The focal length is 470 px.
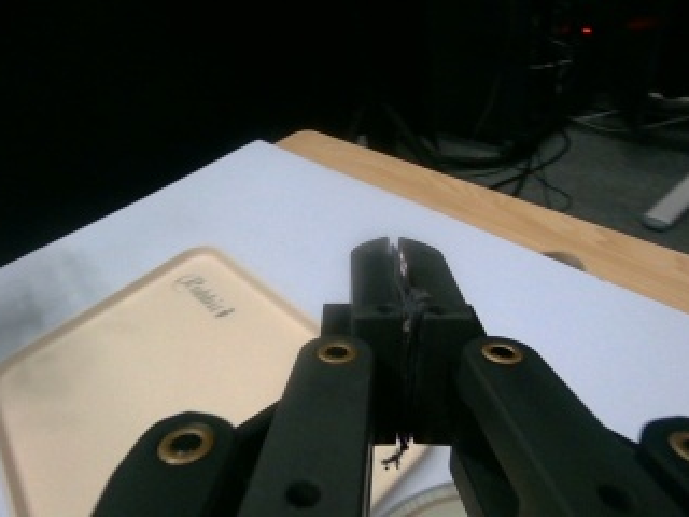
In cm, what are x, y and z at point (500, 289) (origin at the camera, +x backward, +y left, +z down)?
(-43.9, -14.7, 2.9)

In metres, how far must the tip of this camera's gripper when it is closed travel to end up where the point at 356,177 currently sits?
0.584

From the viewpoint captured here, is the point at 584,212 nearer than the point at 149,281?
No

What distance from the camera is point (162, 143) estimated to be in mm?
1187

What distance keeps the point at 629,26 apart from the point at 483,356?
83.80 inches

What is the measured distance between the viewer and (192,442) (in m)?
0.061

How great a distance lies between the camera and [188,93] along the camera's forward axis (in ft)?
3.905

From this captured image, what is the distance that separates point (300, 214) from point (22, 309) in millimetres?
351

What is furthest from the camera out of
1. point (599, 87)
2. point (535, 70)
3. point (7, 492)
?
point (599, 87)

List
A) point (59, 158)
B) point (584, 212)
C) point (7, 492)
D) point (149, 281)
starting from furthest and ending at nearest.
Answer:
1. point (584, 212)
2. point (59, 158)
3. point (149, 281)
4. point (7, 492)

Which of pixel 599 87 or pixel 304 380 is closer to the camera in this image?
pixel 304 380

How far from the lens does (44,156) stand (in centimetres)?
102.3

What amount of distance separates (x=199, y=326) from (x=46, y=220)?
81.4cm

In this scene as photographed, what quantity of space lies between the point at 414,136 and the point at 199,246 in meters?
1.345

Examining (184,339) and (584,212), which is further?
(584,212)

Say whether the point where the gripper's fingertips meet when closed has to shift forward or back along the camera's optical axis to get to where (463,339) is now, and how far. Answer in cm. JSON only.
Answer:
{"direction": "back", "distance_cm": 3.3}

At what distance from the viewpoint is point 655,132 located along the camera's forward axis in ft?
5.751

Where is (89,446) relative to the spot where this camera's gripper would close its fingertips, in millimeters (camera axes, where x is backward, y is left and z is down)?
(-271, 219, 149)

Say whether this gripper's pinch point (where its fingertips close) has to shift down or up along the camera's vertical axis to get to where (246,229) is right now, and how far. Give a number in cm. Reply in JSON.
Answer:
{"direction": "up", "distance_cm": 4.4}

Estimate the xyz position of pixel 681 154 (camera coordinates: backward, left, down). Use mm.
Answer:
(-1611, -1173, -363)

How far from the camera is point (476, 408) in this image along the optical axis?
6.8 centimetres

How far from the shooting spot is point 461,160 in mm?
1742

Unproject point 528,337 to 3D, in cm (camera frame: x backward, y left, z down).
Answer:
(-39.1, -15.5, 6.6)

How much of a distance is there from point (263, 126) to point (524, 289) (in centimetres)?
111.3

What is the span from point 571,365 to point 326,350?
347mm

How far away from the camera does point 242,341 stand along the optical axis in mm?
446

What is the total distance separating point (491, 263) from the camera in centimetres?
46.9
